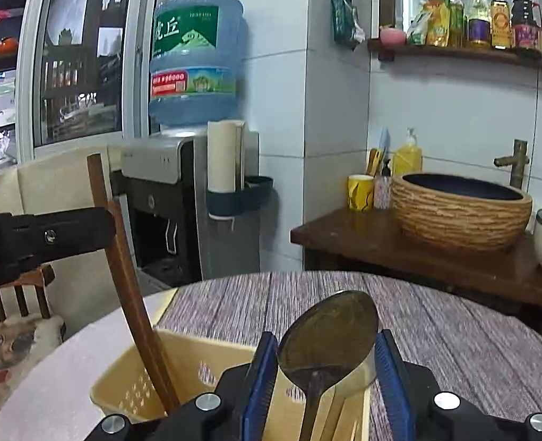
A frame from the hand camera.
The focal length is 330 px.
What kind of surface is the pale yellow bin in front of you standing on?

It is standing on a table with a grey wood-grain top.

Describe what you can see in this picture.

A pale yellow bin holding utensils stands on a table in front of dark gripper fingers, with a water dispenser, a round basin on a wooden counter and a shelf of bottles and packets behind it.

From where the camera stands, is the point near [485, 364] or the surface at [279, 23] closer?

point near [485, 364]

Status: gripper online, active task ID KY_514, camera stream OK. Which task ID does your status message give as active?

KY_514

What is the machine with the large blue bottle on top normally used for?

Dispensing drinking water

Depth reading at the surface at [422, 143] in centimetres? Roughly is fine.

101

